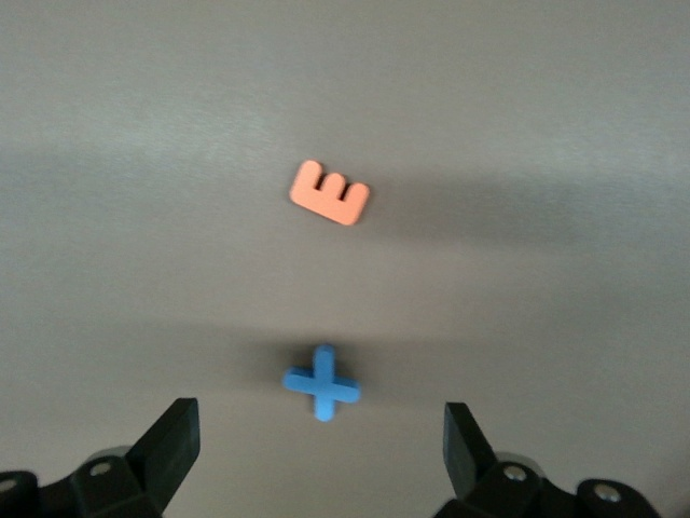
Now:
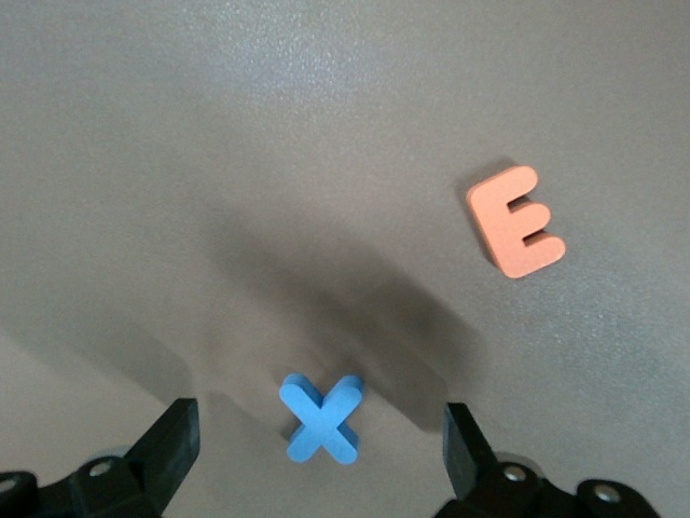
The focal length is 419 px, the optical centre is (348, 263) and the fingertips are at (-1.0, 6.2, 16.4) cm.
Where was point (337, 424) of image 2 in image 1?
[331, 380]
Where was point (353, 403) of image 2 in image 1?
[331, 361]
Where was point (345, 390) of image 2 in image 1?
[321, 356]
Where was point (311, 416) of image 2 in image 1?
[312, 386]
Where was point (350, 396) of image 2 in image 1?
[327, 358]
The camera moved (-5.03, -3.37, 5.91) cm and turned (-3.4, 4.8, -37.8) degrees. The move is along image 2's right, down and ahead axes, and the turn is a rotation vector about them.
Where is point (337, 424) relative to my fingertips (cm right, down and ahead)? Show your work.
In image 1: (331, 380)
Lens distortion: small
Without the rotation = (331, 380) rotated by (3.4, -4.8, 37.8) degrees = (238, 311)
Disparity in y = 311 - 424 = -113 px
Pixels from centre = 311 - 263 = 48 px
Depth = (focal length * move down - pixels from centre * move ahead) / disparity = (419 * (-3.37) - 48 * 5.91) / (-113) = (-1412.03 - 283.68) / (-113) = -1695.71 / (-113) = 15.0 cm
Right of the camera = (x - centre x) * depth / focal length = (337 - 348) * 15.0 / 419 = -0.4 cm
Down from the camera = (y - centre y) * depth / focal length = (424 - 263) * 15.0 / 419 = 5.8 cm
Offset = (right, down, depth) - fingertips = (-0.4, 5.8, 15.0) - (-1.0, 6.2, 16.4) = (0.6, -0.4, -1.4) cm
Would closing now pinch that exact spot? yes
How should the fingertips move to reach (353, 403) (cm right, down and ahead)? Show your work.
In image 1: (331, 361)
Lens distortion: small
Without the rotation = (331, 361) rotated by (3.4, -4.8, 37.8) degrees = (250, 296)
Disparity in y = 296 - 403 = -107 px
Pixels from centre = 296 - 263 = 33 px
Depth = (focal length * move down - pixels from centre * move ahead) / disparity = (419 * (-3.37) - 33 * 5.91) / (-107) = (-1412.03 - 195.03) / (-107) = -1607.06 / (-107) = 15.0 cm
Right of the camera = (x - centre x) * depth / focal length = (353 - 348) * 15.0 / 419 = 0.2 cm
Down from the camera = (y - centre y) * depth / focal length = (403 - 263) * 15.0 / 419 = 5.0 cm
Offset = (right, down, depth) - fingertips = (0.2, 5.0, 15.0) - (-1.0, 6.2, 16.4) = (1.2, -1.2, -1.4) cm
Would closing now pinch that exact spot? maybe
